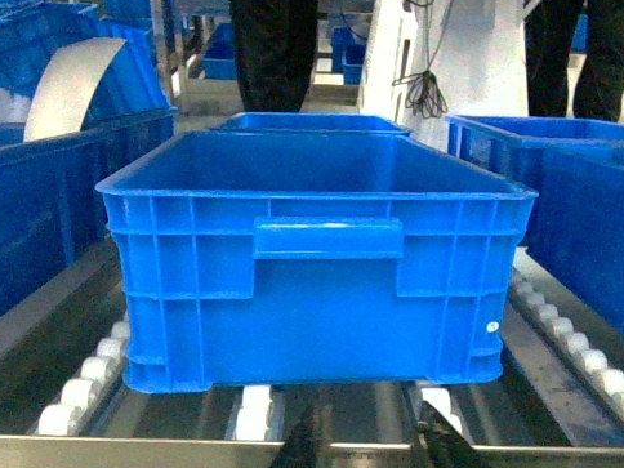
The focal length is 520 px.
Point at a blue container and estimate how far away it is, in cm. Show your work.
Pixel: (312, 258)
Endpoints: (122, 264), (513, 251)
Size in pixels = √((513 - 122)² + (264 - 251)²) = 391 px
Actual size ≈ 29.3 cm
Depth = focal length · actual size / size in pixels = 520 · 29.3 / 391 = 39.0 cm
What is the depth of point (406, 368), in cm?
43.2
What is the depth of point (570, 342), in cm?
54.7
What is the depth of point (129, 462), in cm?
33.6
